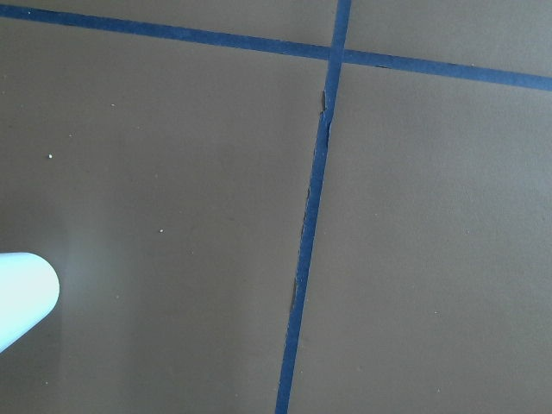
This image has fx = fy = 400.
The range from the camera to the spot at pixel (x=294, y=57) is thirty-one centimetres.
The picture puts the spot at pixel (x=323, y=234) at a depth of thirty-two centimetres.
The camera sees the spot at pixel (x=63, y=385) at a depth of thirty-three centimetres.
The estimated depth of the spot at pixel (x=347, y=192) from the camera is thirty-one centimetres.
